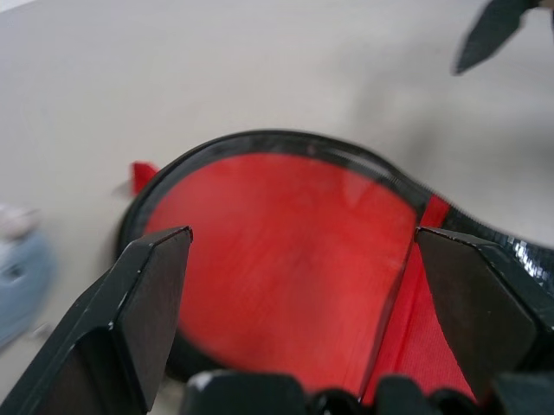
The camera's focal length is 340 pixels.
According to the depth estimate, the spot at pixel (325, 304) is 6.7in from the camera.
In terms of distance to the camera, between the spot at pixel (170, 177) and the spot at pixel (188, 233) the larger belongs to the spot at pixel (170, 177).
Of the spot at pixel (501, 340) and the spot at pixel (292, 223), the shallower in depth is the spot at pixel (501, 340).
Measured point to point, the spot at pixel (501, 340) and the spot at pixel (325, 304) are 4.3in apart.
